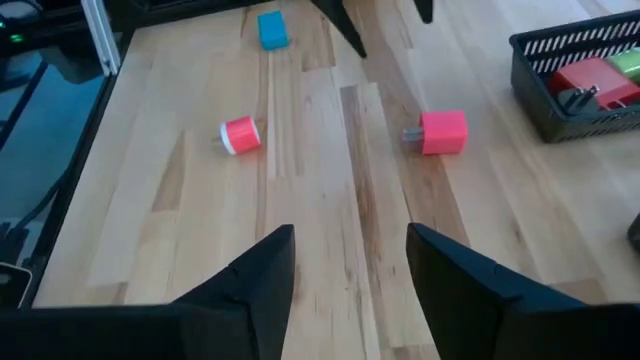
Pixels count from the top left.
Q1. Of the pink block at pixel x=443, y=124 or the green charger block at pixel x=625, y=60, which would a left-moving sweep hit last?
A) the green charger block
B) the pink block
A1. B

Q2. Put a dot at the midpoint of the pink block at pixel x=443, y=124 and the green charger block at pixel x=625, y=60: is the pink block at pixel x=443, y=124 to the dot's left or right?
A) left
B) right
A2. A

